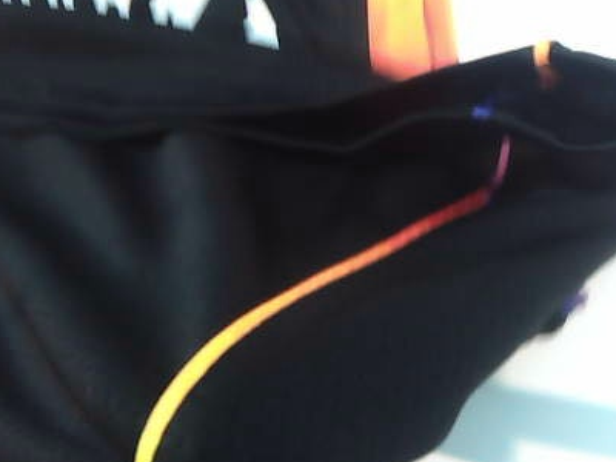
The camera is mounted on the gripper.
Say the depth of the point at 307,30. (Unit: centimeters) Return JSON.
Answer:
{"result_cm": 26.7}
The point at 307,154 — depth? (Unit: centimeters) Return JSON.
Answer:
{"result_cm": 25.1}
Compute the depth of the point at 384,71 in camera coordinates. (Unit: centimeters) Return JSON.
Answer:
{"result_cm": 25.4}
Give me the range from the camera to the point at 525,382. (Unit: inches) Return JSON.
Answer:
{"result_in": 8.8}
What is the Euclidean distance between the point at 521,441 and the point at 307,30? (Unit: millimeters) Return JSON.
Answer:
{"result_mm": 163}
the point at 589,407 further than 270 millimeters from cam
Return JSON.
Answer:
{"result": false}
